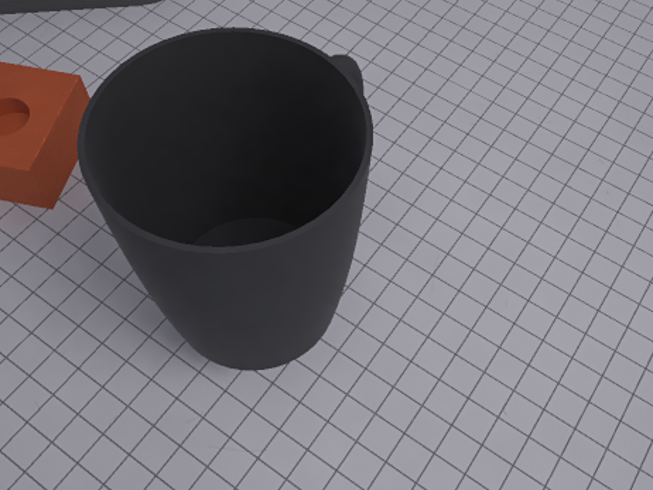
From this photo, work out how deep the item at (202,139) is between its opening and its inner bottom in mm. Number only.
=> 105
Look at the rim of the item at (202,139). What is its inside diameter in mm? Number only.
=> 88
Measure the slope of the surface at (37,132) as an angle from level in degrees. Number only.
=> 1
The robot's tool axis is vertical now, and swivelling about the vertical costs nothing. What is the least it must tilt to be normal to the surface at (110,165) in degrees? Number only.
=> 89
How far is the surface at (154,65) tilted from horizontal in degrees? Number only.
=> 90
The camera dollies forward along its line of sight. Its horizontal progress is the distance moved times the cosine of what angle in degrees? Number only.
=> 58
